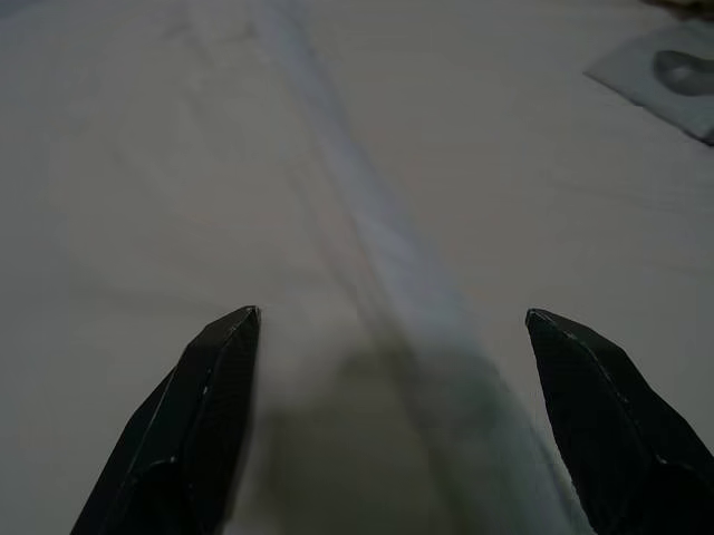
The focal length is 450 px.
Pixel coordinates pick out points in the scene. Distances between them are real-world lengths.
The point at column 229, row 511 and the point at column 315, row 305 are 5.2cm apart.
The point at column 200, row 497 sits 7.2cm from the camera.
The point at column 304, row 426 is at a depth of 10.6cm.
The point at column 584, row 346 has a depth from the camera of 8.8cm.
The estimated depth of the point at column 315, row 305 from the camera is 12.4cm.
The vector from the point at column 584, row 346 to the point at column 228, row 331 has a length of 7.1cm.
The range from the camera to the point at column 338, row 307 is 12.4cm.
